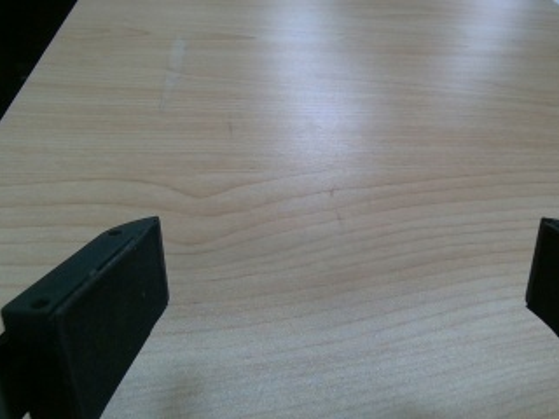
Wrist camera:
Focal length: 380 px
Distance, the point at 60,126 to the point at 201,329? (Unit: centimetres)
13.1 cm or so.
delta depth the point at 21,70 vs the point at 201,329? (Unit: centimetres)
Roughly 114.7 cm.
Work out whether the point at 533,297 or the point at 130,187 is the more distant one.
The point at 130,187 lies farther out.
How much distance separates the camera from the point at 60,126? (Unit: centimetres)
19.3 cm.
